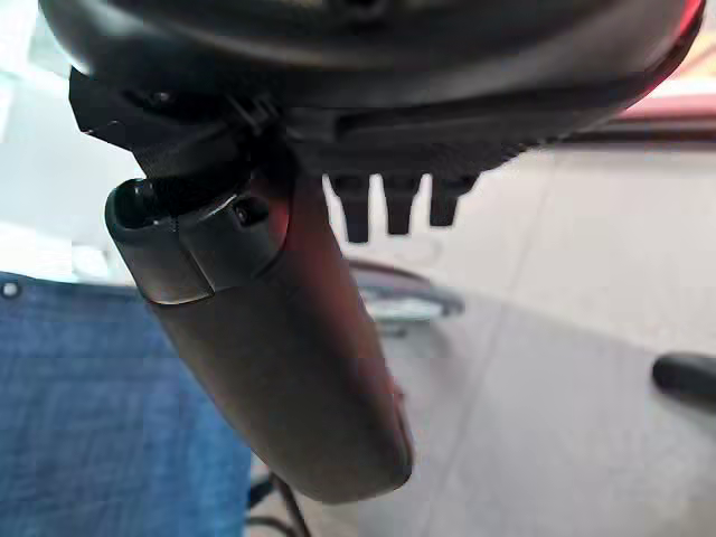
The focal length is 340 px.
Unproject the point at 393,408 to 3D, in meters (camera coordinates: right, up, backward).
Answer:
(0.009, -0.035, -0.090)

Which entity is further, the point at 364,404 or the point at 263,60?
the point at 364,404

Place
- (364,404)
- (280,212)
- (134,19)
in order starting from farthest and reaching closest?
(364,404)
(280,212)
(134,19)

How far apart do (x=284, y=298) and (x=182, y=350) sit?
2.4 cm

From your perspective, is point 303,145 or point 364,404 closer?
point 303,145

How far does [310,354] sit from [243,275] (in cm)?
2.2

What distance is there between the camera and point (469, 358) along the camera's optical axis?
64.5cm

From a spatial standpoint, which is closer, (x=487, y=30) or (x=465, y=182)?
(x=487, y=30)

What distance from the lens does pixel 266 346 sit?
0.222 feet

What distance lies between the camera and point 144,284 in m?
0.060

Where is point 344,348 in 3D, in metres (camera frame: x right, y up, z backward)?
(-0.003, -0.015, -0.075)

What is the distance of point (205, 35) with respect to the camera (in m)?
0.041

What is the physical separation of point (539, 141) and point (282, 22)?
0.044 metres

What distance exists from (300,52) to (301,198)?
0.026 metres

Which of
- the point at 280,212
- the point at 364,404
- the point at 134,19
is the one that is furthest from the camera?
the point at 364,404

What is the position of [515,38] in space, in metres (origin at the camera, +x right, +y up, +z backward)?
(0.021, 0.032, -0.045)

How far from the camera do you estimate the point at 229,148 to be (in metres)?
0.055

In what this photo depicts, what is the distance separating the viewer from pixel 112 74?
4.7 centimetres

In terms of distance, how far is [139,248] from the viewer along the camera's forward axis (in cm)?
5.6

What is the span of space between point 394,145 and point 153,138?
39 millimetres

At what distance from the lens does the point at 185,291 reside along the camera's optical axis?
6.1cm

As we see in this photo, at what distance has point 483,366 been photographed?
628 millimetres
